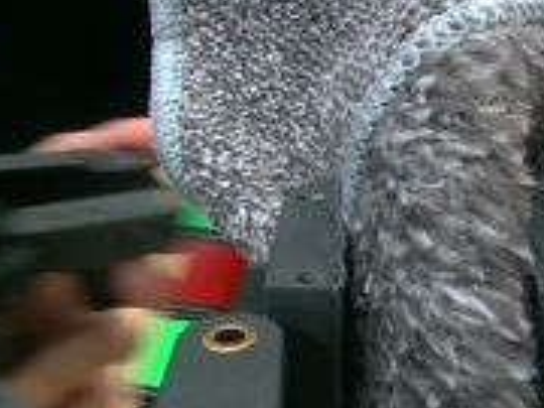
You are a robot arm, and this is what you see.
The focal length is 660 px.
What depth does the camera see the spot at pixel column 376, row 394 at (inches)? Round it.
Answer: 3 inches
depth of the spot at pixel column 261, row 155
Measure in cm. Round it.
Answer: 11 centimeters
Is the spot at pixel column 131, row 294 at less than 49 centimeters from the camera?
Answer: yes
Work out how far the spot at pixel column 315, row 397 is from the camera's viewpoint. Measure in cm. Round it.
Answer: 8 centimeters
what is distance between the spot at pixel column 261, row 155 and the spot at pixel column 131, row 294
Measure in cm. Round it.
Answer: 11 centimeters
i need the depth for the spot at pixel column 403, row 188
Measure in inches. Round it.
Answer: 3 inches
